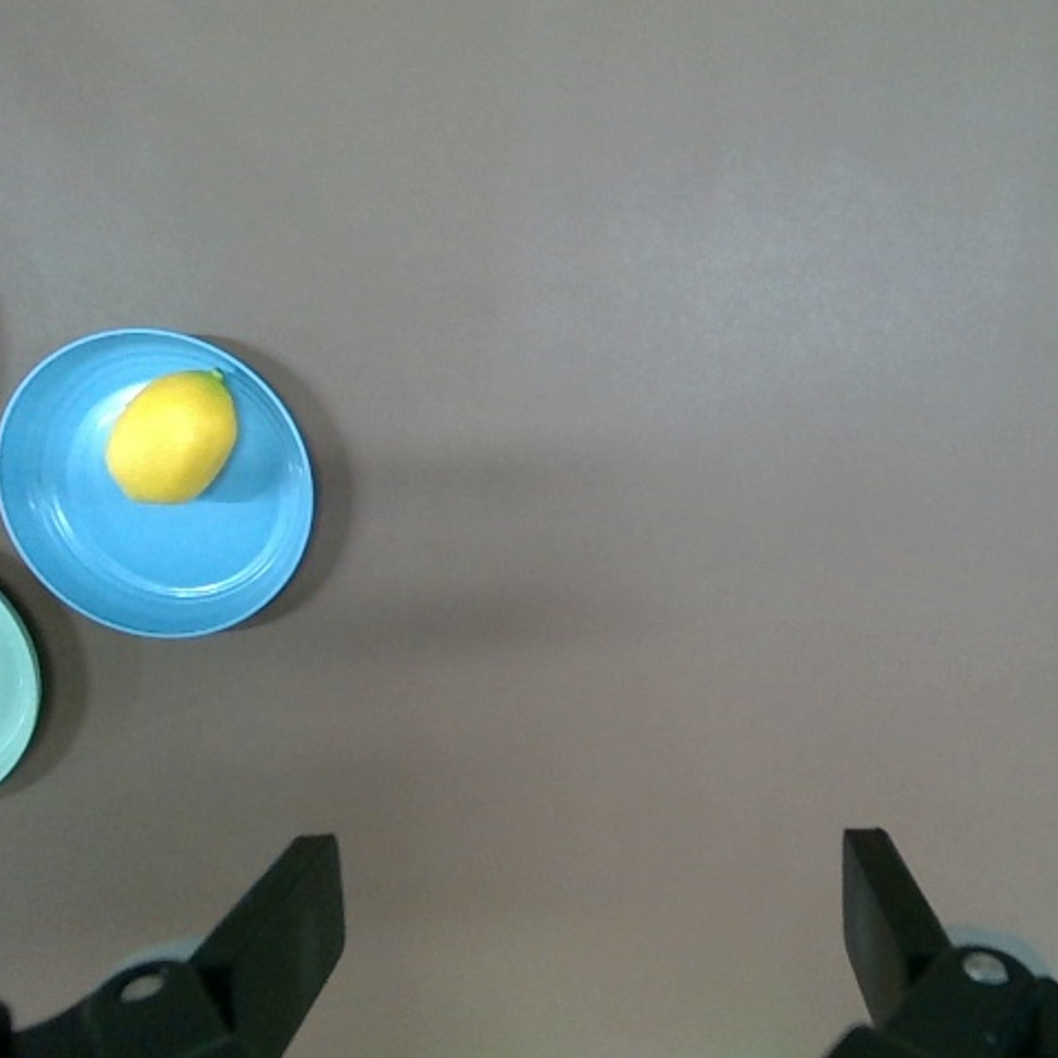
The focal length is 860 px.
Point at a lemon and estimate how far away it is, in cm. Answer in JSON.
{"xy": [173, 439], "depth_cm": 50.4}
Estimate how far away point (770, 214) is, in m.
0.547
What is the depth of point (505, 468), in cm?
57.3
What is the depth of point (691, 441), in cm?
57.3
